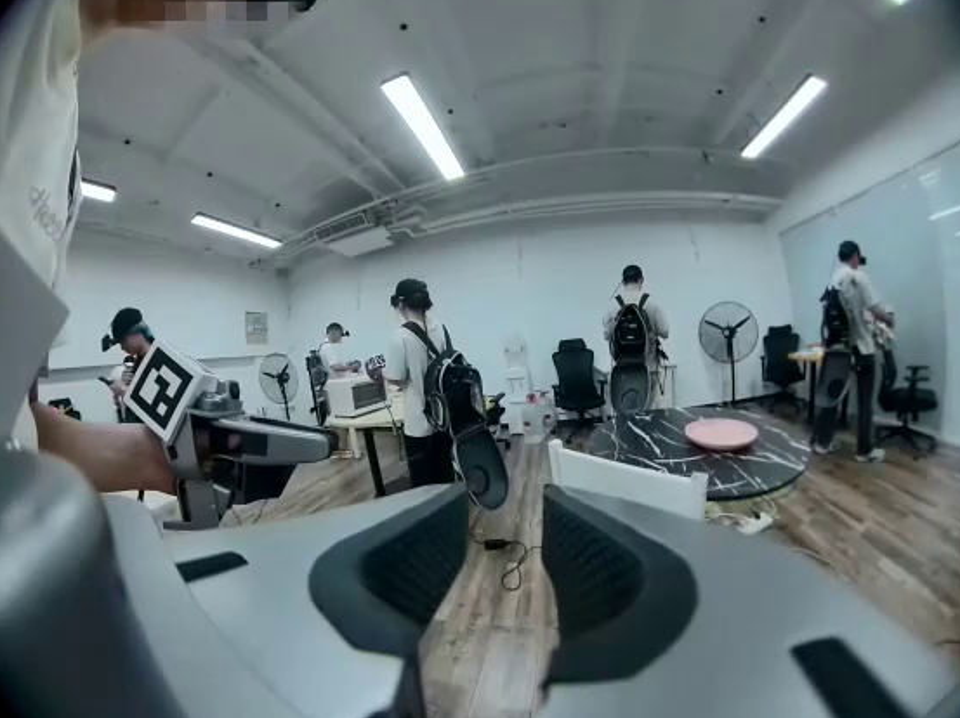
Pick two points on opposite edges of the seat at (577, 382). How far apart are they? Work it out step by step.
Physical size ≈ 101.6 cm
Edges: (573, 341), (583, 425)
Apparent size = sqrt((583 - 573)^2 + (425 - 341)^2) = 85 px
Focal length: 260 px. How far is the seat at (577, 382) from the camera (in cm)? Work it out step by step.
Depth = focal length * physical size / apparent size = 260 * 101.6 / 85 = 310.8 cm
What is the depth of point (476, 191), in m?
3.172
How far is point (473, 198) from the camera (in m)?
3.197
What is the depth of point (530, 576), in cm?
105.6
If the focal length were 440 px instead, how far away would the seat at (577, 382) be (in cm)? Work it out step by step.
Depth = focal length * physical size / apparent size = 440 * 101.6 / 85 = 525.9 cm
